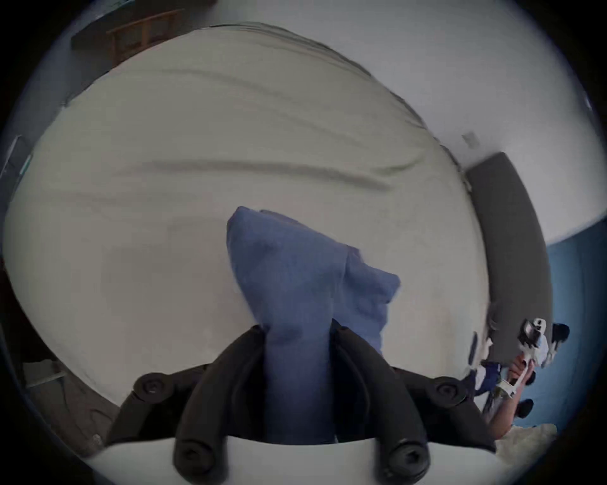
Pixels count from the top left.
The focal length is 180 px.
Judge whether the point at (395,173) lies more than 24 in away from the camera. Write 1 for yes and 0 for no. 0
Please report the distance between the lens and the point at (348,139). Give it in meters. around 0.336 m
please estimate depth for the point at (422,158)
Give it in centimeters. around 55.3 cm
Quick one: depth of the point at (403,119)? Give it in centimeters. around 62.9 cm
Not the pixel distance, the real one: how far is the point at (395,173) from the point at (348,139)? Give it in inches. around 6.0 in
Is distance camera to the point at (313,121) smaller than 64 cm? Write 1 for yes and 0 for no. 1
